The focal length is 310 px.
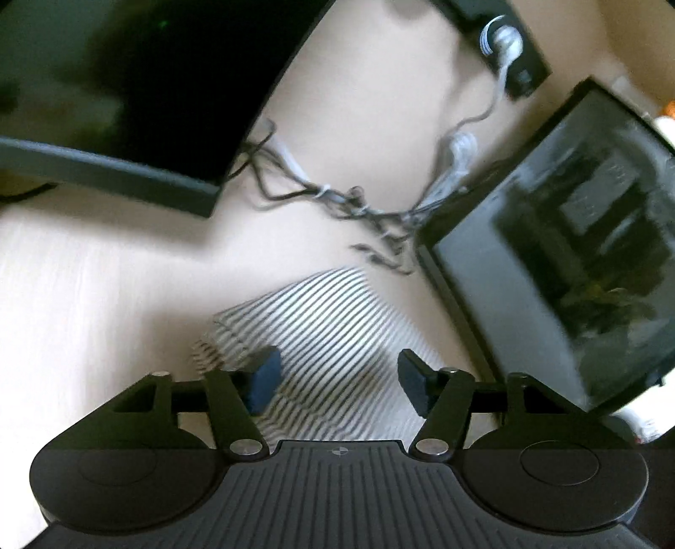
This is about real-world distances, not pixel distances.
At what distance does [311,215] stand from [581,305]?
352 mm

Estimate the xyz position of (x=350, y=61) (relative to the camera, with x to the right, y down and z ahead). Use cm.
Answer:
(1.2, -23.7, 29.1)

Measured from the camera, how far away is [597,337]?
0.893 feet

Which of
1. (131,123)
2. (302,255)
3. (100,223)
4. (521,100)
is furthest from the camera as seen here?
(521,100)

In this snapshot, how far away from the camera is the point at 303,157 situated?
37.4 centimetres

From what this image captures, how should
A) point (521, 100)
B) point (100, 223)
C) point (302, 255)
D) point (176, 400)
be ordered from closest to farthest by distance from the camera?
point (176, 400), point (100, 223), point (302, 255), point (521, 100)

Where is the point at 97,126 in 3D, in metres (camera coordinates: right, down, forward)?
(-0.101, -0.062, 0.091)

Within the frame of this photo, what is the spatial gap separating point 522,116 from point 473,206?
0.611ft

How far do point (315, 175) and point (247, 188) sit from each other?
106 mm

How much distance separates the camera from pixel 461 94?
0.358 m

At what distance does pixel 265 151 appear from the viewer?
34.1 centimetres

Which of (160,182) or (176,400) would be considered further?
(160,182)

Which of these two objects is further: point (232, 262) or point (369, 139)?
point (369, 139)

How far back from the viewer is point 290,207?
35.9 centimetres

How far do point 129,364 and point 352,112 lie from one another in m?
0.345

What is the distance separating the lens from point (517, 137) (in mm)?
435

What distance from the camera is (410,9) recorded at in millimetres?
249

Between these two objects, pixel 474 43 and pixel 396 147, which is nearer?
pixel 474 43

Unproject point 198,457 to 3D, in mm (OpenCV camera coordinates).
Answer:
(-29, 38, 53)

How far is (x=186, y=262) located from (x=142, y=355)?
8.7cm

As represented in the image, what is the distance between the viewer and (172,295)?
196 mm

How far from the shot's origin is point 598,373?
0.259 meters

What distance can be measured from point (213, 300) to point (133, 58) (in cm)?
17.0
